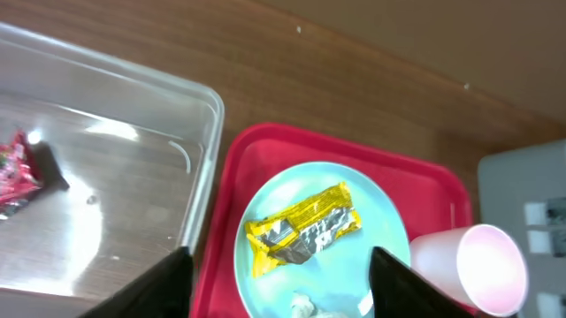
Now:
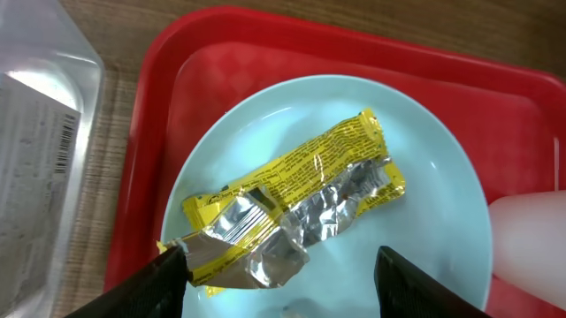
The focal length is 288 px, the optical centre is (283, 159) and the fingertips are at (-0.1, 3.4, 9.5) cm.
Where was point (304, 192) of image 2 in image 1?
[308, 223]
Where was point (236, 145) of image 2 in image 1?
[272, 196]
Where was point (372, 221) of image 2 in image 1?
[343, 242]
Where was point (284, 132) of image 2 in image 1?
[297, 191]
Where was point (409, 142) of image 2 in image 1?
[365, 200]
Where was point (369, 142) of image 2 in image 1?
[343, 199]
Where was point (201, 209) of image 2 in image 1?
[252, 229]
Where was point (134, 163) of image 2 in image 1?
[222, 200]
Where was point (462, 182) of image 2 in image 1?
[393, 223]
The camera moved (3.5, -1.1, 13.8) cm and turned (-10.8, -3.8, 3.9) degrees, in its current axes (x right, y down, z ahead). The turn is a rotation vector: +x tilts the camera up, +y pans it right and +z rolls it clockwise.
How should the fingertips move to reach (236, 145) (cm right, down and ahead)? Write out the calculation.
In image 1: (272, 196)
Lens distortion: small
With the camera's turn undone = (272, 196) rotated by (10.8, 3.8, -3.9) degrees = (292, 142)
Parallax in x = 292 - 236 = 56 px
Pixels from centre = 292 - 283 = 9 px
Depth = (focal length * move right - pixels from centre * move ahead) / parallax = (288 * 3.5 - 9 * 13.8) / 56 = (1008 - 124.2) / 56 = 883.8 / 56 = 15.8 cm
Right of the camera = (x - centre x) * depth / focal length = (236 - 283) * 15.8 / 288 = -2.6 cm
Down from the camera = (y - centre y) * depth / focal length = (145 - 159) * 15.8 / 288 = -0.8 cm
From the fingertips = (right, down, depth) - fingertips = (-2.6, -0.8, 15.8) - (-0.1, 3.4, 9.5) = (-2.5, -4.2, 6.3) cm
Would the fingertips close on that exact spot? no
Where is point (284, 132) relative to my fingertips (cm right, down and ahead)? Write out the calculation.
In image 1: (297, 191)
Lens distortion: small
With the camera's turn undone = (297, 191) rotated by (10.8, 3.8, -3.9) degrees = (317, 135)
Parallax in x = 317 - 284 = 33 px
Pixels from centre = 317 - 283 = 34 px
Depth = (focal length * move right - pixels from centre * move ahead) / parallax = (288 * 3.5 - 34 * 13.8) / 33 = (1008 - 469.2) / 33 = 538.8 / 33 = 16.3 cm
Right of the camera = (x - centre x) * depth / focal length = (284 - 283) * 16.3 / 288 = 0.1 cm
Down from the camera = (y - centre y) * depth / focal length = (132 - 159) * 16.3 / 288 = -1.5 cm
From the fingertips = (right, down, depth) - fingertips = (0.1, -1.5, 16.3) - (-0.1, 3.4, 9.5) = (0.2, -4.9, 6.8) cm
Would the fingertips close on that exact spot? no
